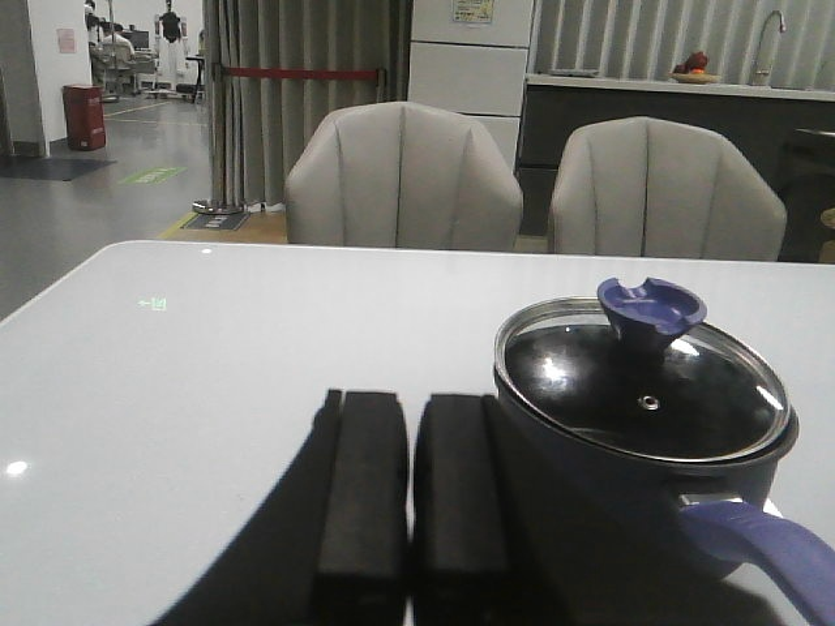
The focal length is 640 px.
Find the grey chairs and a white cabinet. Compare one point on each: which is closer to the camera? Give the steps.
Grey chairs: at (402, 180), depth ≈ 136.5 cm
White cabinet: at (471, 56), depth ≈ 298.1 cm
Comparison: 136.5 < 298.1
Closer: grey chairs
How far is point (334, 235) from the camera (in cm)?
130.7
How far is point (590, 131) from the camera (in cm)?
135.0
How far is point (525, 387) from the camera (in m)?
0.37
